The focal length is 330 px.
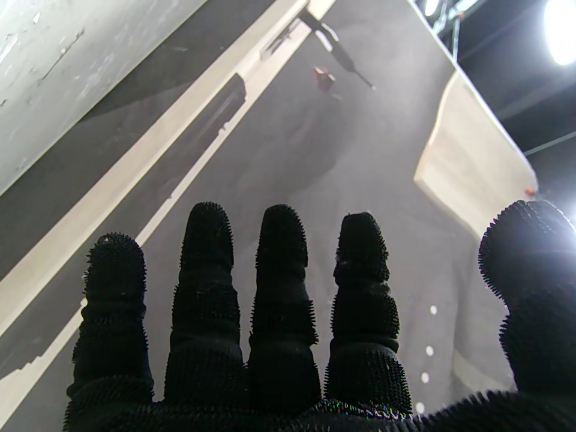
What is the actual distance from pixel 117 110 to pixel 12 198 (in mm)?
189

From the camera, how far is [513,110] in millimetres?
3540

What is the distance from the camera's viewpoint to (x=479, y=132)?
1.124 metres

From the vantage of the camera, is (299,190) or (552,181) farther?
(552,181)

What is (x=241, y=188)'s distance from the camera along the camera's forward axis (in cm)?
57.3

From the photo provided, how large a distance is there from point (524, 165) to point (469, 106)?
0.365 metres

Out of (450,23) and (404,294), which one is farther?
(450,23)

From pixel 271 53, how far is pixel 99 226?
498mm

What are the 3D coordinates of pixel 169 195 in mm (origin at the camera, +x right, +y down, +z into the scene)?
(-182, -30, 498)

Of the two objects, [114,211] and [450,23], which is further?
[450,23]

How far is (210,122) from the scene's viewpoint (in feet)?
1.884

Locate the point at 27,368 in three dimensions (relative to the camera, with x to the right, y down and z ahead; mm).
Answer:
(-293, 172, 354)

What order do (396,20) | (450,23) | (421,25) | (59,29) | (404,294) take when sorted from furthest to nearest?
(450,23)
(421,25)
(396,20)
(404,294)
(59,29)

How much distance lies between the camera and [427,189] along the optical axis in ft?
2.855

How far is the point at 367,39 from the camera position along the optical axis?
90.7 cm

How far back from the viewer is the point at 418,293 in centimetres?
73.9

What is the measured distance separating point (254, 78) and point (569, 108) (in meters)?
3.855

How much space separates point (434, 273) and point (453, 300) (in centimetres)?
8.5

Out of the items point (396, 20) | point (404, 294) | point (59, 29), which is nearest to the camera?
point (59, 29)

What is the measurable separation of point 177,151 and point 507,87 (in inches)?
163.81

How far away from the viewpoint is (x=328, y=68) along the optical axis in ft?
2.580

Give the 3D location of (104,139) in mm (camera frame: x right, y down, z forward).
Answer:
(-266, -110, 466)

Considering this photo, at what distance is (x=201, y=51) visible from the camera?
23.70 inches
